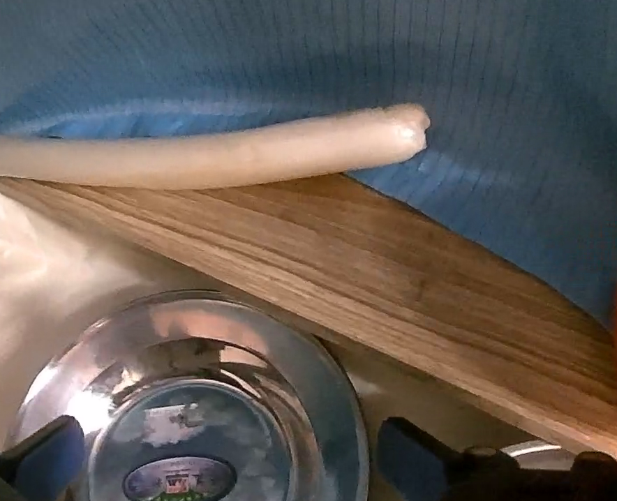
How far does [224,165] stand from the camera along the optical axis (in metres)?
0.186

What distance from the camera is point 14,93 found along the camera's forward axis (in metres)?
0.224

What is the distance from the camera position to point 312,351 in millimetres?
203

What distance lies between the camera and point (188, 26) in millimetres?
187

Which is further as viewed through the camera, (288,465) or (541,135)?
(288,465)

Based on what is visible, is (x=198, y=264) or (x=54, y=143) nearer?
(x=198, y=264)

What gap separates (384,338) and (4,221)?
251 mm

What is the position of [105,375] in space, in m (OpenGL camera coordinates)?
(-0.089, -0.054, -0.211)

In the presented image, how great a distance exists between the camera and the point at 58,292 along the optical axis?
27.6 centimetres

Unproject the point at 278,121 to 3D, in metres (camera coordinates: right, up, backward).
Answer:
(-0.011, 0.053, -0.206)

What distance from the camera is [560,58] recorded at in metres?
0.131

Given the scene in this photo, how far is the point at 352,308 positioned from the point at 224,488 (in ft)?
0.327

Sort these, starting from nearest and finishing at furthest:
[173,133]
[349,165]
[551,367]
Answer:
[551,367] → [349,165] → [173,133]

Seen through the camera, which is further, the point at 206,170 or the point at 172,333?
the point at 172,333

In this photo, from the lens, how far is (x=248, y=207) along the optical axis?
7.59 inches

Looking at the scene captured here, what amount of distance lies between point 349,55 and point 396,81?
0.019 m

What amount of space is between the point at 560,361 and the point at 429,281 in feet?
0.159

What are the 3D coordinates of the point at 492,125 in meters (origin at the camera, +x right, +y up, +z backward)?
(0.063, 0.043, -0.166)

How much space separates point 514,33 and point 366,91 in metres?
0.062

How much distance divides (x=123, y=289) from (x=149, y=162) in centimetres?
9.9

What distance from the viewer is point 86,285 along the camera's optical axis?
275mm

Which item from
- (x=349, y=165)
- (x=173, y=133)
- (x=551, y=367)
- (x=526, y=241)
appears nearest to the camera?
(x=551, y=367)

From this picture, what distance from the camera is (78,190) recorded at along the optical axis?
0.729 ft
